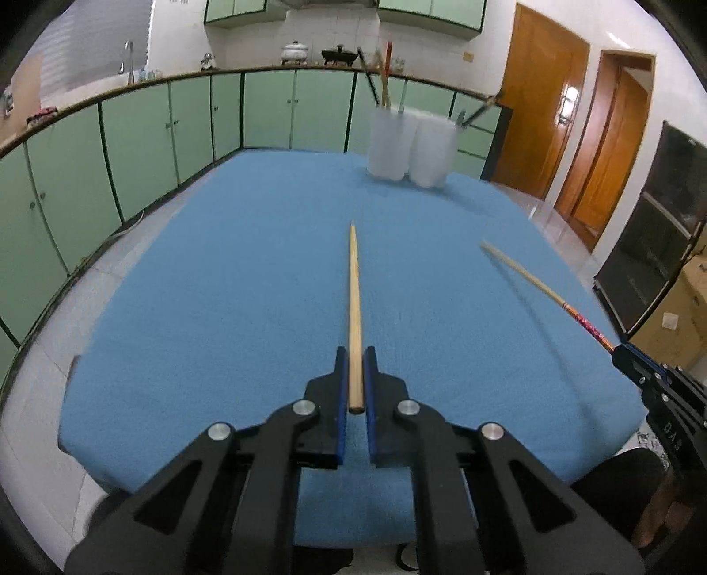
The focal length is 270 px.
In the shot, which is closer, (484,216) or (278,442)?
(278,442)

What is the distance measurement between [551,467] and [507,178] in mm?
2935

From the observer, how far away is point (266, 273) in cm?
22.9

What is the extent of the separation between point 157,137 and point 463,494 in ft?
5.721

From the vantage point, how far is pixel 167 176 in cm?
123.4

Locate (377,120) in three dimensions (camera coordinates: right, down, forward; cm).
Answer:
(3.5, -26.6, 36.5)

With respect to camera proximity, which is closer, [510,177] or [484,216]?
[484,216]

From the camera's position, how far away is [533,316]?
0.770 ft

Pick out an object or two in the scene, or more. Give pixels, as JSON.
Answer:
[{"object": "plain chopstick", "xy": [355, 310]}]

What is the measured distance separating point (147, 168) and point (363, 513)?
1.682 m

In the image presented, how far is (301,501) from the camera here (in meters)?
0.108

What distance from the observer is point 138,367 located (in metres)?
0.143

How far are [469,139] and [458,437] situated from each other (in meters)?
2.199

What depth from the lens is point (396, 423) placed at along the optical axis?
0.071m

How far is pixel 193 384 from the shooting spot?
14.6 cm

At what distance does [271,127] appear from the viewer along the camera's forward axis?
73.86 inches

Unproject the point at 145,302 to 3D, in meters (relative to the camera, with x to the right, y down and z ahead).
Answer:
(-0.182, 0.011, 0.184)

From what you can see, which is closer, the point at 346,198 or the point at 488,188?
the point at 346,198
